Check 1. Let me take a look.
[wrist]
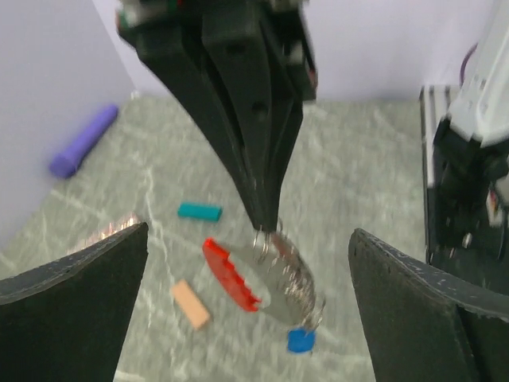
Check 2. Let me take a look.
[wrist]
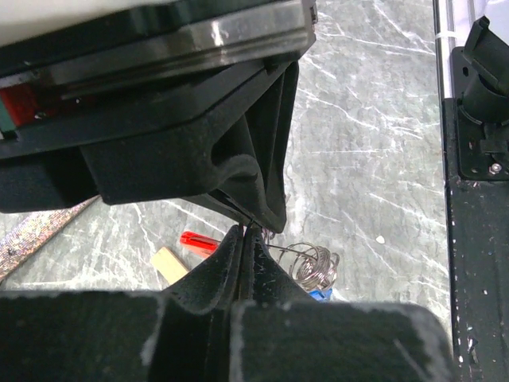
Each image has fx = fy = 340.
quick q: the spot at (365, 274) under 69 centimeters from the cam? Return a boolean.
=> True
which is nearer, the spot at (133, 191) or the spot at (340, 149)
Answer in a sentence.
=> The spot at (133, 191) sits closer.
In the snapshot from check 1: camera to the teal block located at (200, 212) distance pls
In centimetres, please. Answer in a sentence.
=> The depth is 58.5 centimeters.
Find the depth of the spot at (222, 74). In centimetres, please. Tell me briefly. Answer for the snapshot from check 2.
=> About 6.1 centimeters.
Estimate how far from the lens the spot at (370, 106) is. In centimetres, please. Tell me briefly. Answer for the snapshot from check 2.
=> Roughly 46.7 centimeters from the viewpoint.
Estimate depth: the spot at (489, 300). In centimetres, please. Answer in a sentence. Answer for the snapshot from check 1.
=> That's 7.3 centimeters.
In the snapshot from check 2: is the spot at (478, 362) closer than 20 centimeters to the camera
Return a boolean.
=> False
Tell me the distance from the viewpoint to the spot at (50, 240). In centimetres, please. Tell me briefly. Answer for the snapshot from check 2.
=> Close to 48.0 centimeters.
